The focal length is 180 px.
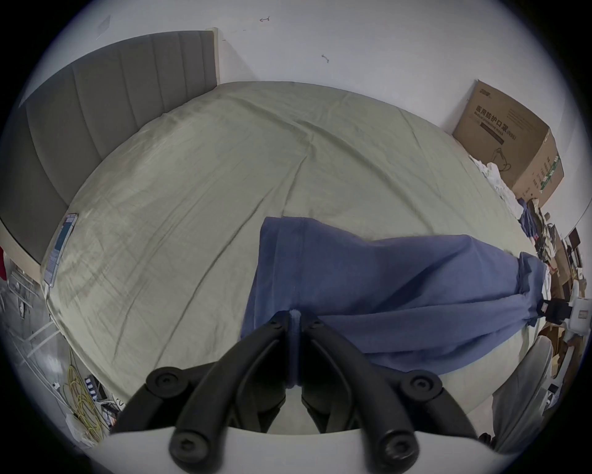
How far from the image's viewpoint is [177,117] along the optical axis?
0.35m

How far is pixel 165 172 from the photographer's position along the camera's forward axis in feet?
0.70

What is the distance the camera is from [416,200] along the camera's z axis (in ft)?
0.74

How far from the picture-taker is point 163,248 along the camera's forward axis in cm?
14.8

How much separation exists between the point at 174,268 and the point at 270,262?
0.09 meters

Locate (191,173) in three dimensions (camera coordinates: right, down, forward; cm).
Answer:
(-15.0, -9.2, 21.2)

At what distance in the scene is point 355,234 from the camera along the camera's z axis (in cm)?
17.7

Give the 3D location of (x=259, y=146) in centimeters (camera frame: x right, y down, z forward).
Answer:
(-6.0, -14.8, 25.5)

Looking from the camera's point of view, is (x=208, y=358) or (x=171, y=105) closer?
(x=208, y=358)

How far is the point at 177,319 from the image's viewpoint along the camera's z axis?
11.4 centimetres

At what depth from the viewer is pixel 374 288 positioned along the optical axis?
0.15 meters

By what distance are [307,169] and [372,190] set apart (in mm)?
93

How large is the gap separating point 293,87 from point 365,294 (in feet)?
2.82

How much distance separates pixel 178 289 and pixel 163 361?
67mm

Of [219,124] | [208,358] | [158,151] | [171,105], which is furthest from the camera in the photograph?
[171,105]

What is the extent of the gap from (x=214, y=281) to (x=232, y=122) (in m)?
0.34

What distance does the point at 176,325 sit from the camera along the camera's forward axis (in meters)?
0.11

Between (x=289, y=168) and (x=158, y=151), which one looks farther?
(x=158, y=151)

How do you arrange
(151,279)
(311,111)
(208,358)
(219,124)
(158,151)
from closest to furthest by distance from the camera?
(208,358) → (151,279) → (158,151) → (219,124) → (311,111)

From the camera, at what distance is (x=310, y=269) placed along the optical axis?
0.15m

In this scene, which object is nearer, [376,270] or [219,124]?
[376,270]

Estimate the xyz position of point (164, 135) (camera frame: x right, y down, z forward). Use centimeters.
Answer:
(-30.7, -23.9, 28.8)

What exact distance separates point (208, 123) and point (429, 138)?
708 millimetres
